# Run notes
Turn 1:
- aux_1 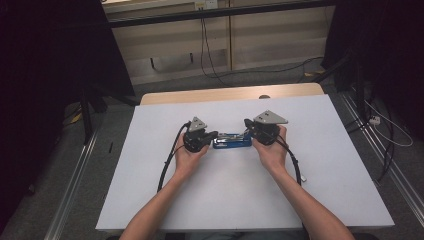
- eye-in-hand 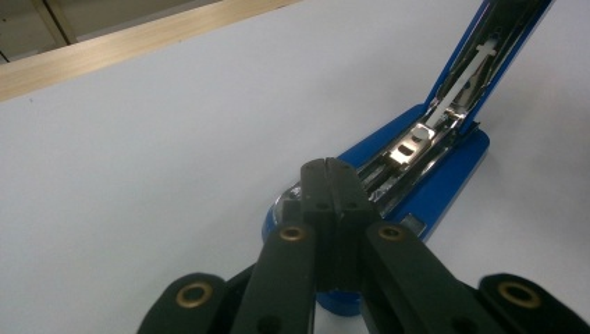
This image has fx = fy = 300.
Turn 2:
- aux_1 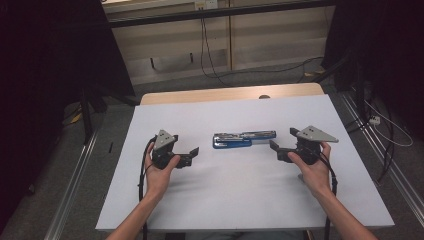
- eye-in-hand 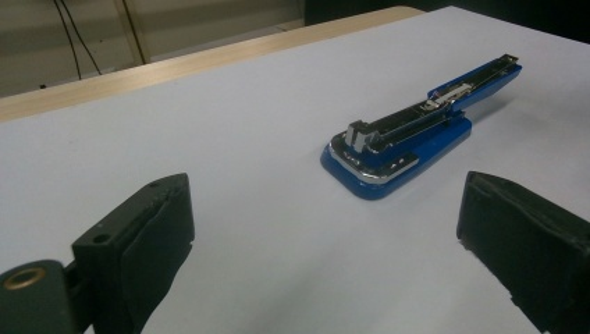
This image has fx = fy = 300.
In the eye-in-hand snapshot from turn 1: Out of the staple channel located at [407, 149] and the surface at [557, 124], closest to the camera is the staple channel located at [407, 149].
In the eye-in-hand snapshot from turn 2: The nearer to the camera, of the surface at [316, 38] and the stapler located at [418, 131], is the stapler located at [418, 131].
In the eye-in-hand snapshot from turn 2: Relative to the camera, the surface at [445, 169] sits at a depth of twenty-two centimetres.
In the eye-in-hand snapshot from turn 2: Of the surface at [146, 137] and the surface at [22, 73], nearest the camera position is the surface at [146, 137].
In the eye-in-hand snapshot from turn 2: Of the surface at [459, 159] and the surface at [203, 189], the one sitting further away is the surface at [459, 159].
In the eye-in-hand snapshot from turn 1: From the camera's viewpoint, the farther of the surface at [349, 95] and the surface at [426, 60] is the surface at [426, 60].
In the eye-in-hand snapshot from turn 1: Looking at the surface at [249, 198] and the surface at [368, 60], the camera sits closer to the surface at [249, 198].
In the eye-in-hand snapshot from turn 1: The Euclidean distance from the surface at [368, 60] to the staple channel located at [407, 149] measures thirteen centimetres.
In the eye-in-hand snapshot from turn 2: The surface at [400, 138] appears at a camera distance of twenty-one centimetres.
